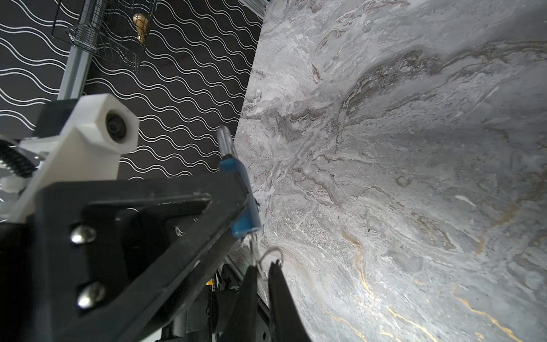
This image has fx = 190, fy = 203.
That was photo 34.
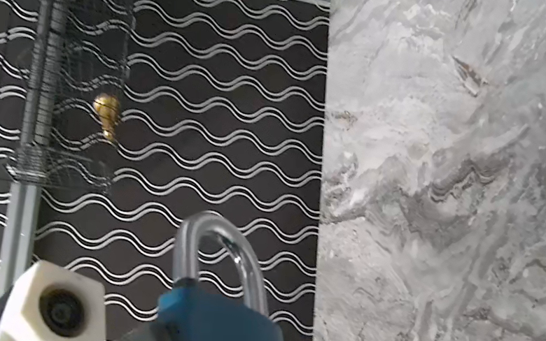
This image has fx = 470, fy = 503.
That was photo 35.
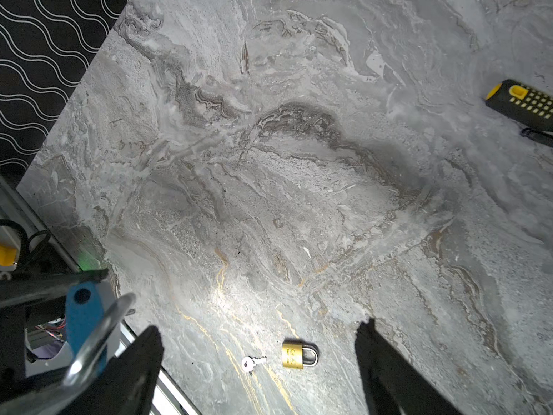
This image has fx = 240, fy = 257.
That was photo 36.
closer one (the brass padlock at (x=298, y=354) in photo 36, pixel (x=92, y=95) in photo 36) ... the brass padlock at (x=298, y=354) in photo 36
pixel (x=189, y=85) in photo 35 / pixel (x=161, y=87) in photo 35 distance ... 4.1 cm
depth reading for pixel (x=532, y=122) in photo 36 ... 26.8 cm
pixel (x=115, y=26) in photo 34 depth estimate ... 46.3 cm
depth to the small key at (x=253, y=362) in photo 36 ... 30.5 cm
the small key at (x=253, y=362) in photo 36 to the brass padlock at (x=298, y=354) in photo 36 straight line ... 6.2 cm
